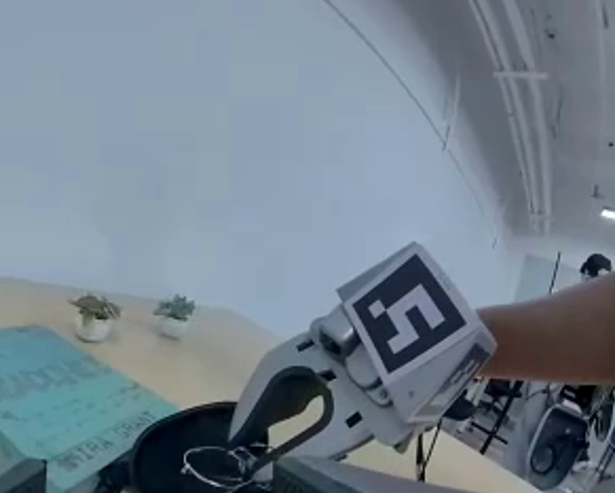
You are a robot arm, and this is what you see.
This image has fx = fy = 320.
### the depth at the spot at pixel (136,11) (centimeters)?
Its depth is about 76.0 centimeters.

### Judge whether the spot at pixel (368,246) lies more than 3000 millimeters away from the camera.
no

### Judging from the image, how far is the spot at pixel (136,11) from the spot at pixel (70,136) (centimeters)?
approx 43.6 centimeters

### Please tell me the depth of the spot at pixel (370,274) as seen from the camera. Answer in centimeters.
22.0 centimeters or so.

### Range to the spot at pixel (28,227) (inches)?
23.7 inches or so.

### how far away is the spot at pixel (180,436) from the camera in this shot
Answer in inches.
Its depth is about 8.8 inches.

